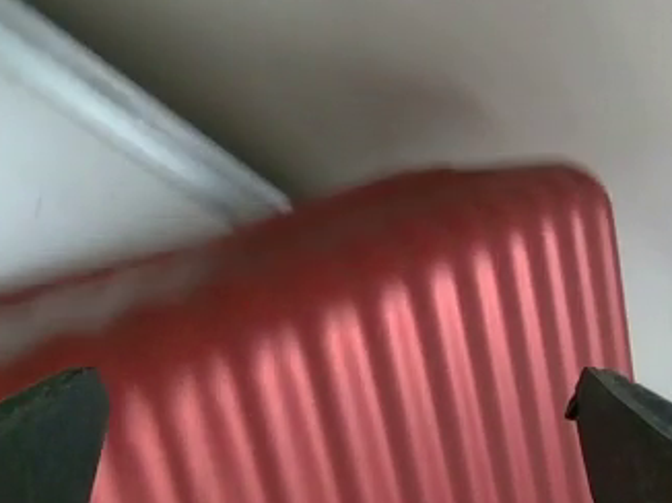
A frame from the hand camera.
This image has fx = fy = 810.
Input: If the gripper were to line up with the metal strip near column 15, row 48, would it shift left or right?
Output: Left.
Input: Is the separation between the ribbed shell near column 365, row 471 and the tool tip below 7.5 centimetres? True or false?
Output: False.
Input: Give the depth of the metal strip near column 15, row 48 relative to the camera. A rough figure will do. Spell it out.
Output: Forty-six centimetres.
